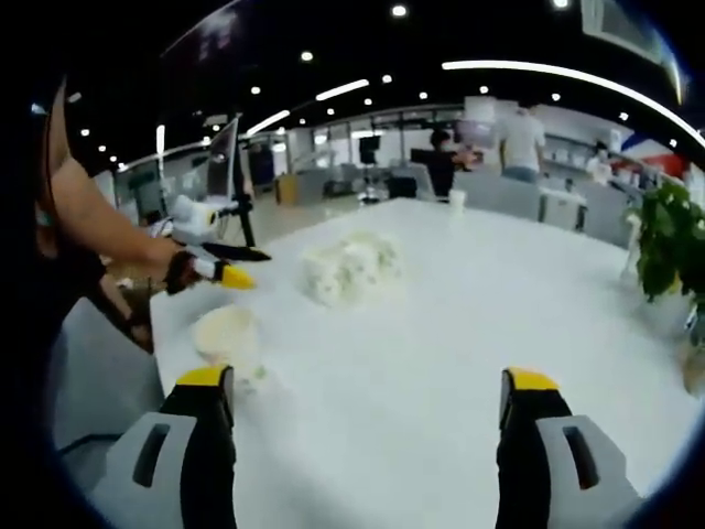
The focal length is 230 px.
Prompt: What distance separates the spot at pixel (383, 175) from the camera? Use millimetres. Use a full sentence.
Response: The estimated depth of the spot at pixel (383, 175) from the camera is 5221 millimetres.

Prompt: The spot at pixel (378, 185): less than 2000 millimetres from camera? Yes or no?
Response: no

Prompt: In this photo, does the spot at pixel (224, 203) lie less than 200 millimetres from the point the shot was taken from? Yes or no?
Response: no

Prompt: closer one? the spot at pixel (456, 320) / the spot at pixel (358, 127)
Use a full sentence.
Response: Weighing the spot at pixel (456, 320) against the spot at pixel (358, 127) for camera distance, the nearer is the spot at pixel (456, 320).

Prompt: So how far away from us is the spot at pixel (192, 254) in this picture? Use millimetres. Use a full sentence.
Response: Along the camera's viewing axis, the spot at pixel (192, 254) is 278 millimetres out.

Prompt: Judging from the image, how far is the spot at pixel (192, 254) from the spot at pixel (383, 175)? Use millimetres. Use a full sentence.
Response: The vector from the spot at pixel (192, 254) to the spot at pixel (383, 175) has a length of 5447 millimetres.

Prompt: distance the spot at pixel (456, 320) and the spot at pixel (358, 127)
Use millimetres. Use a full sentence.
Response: The distance of the spot at pixel (456, 320) from the spot at pixel (358, 127) is about 5925 millimetres.

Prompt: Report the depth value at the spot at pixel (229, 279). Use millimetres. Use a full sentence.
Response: Along the camera's viewing axis, the spot at pixel (229, 279) is 276 millimetres out.

